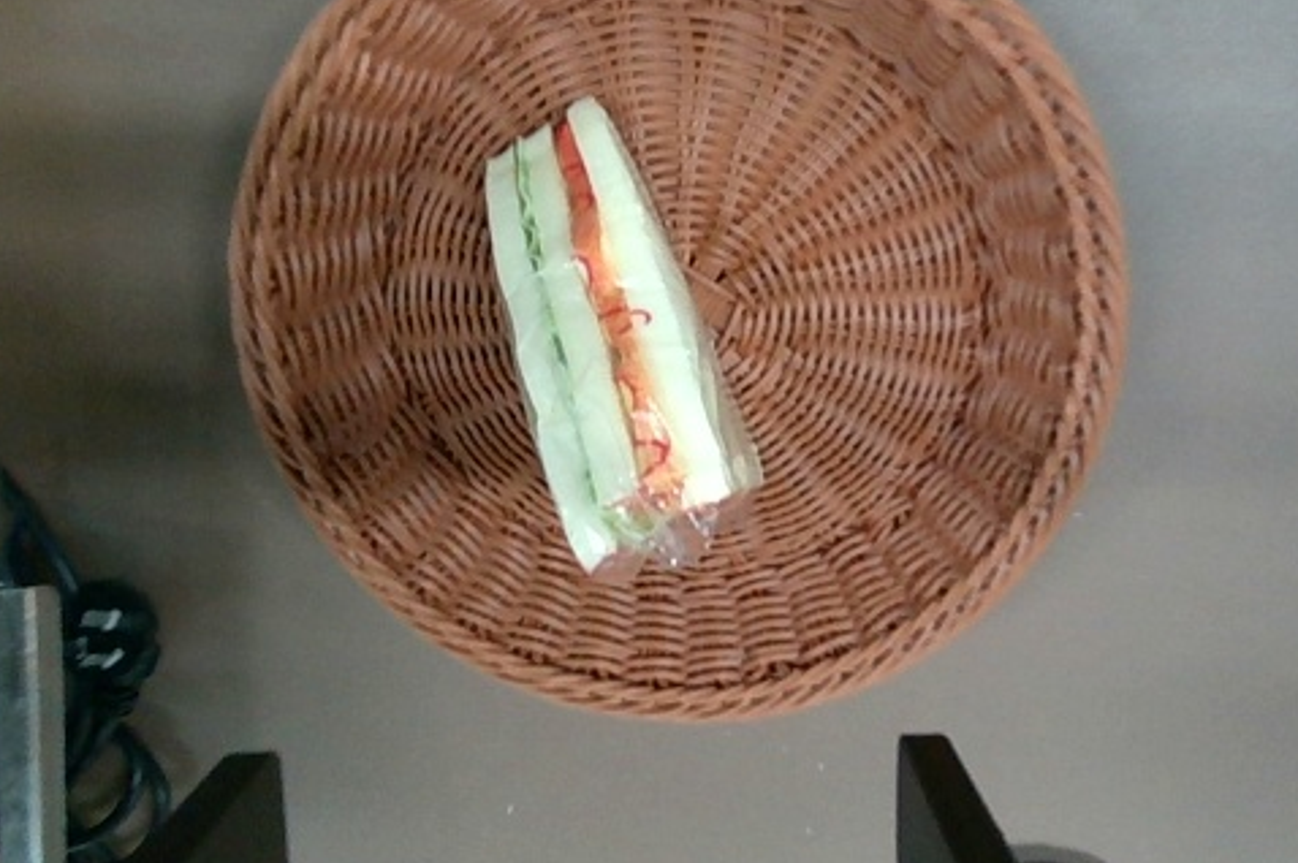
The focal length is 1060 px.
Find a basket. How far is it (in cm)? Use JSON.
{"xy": [959, 126], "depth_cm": 35.5}
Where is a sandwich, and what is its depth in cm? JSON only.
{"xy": [612, 340], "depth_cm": 30.3}
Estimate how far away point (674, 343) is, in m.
0.304
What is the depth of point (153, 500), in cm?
42.7
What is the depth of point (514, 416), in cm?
40.0
